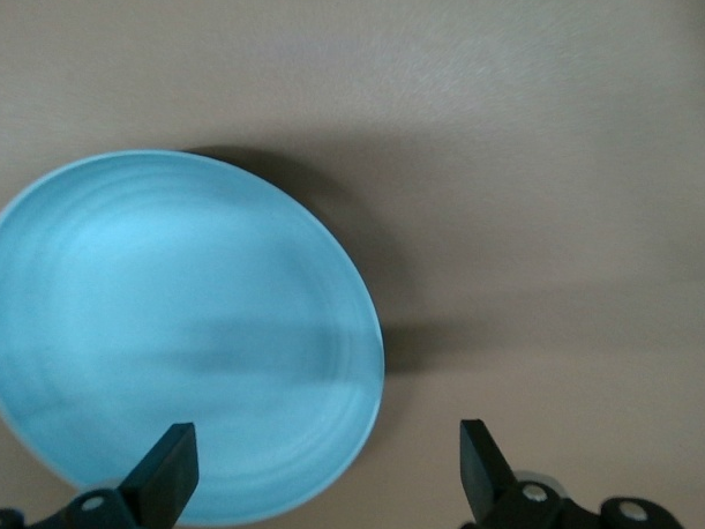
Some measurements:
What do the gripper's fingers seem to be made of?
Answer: Black plastic or metal
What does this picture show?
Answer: A light blue plate lies on a plain beige surface, with the black fingers of a gripper visible along the bottom edge.
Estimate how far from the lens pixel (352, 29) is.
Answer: 192 mm
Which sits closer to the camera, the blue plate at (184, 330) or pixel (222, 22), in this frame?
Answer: Pixel (222, 22)
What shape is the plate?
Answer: The plate is round.
